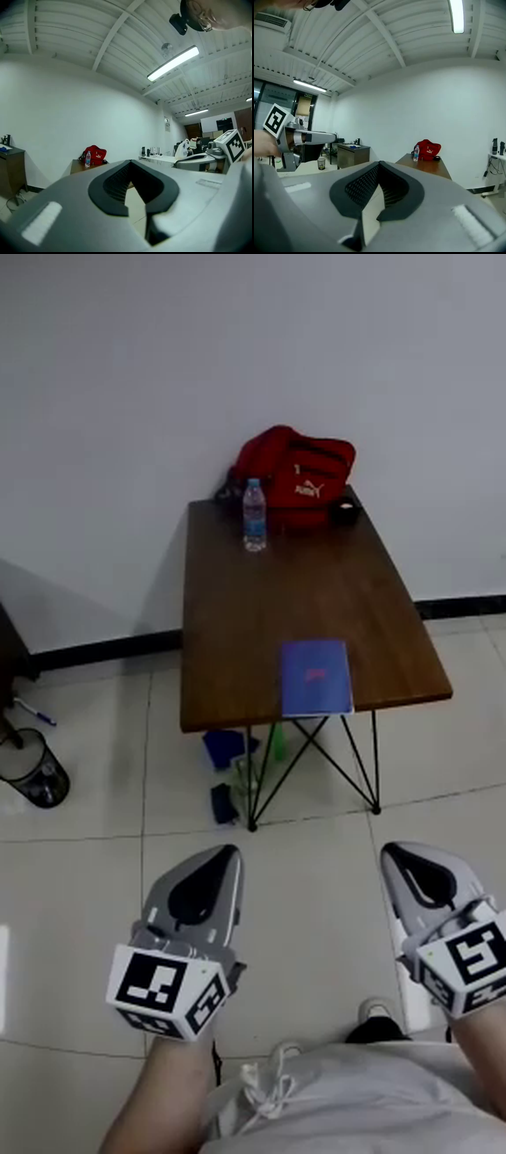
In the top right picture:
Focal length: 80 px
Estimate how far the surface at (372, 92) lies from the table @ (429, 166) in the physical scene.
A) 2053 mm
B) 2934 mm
A
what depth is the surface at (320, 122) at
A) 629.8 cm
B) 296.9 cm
B
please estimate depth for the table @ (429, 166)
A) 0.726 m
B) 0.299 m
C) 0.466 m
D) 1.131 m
A
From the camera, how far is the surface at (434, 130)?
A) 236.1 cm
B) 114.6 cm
B
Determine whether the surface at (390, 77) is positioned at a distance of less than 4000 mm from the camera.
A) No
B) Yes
B
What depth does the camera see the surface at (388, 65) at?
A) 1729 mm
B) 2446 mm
A
